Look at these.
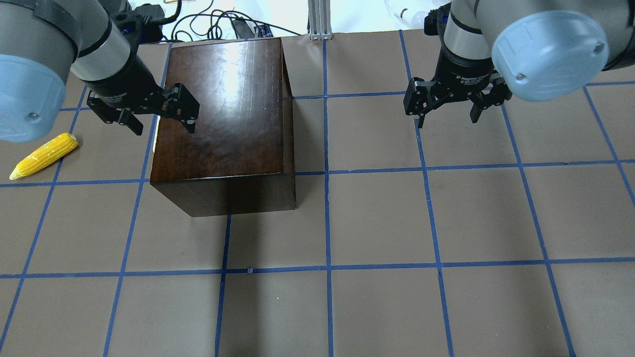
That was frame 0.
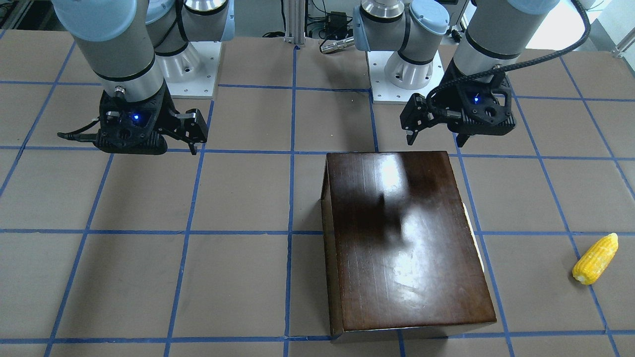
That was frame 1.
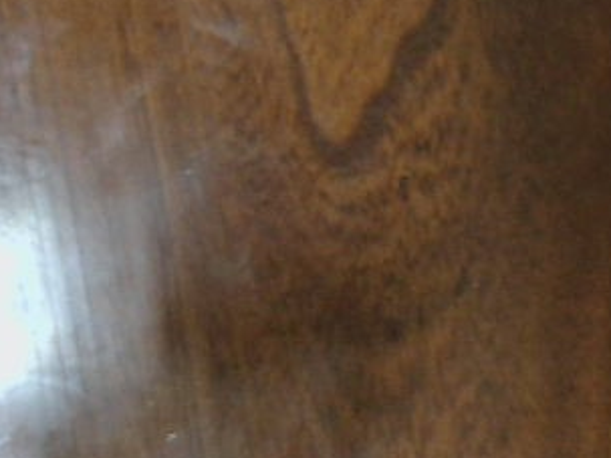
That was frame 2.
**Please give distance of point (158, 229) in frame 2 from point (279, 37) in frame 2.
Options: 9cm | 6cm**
6cm

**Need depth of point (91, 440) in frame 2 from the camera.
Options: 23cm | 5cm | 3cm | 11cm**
23cm

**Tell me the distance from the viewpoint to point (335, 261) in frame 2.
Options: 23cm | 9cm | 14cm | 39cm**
23cm

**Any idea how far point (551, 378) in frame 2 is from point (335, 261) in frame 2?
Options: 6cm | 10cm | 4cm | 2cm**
6cm

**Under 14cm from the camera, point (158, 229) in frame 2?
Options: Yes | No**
No

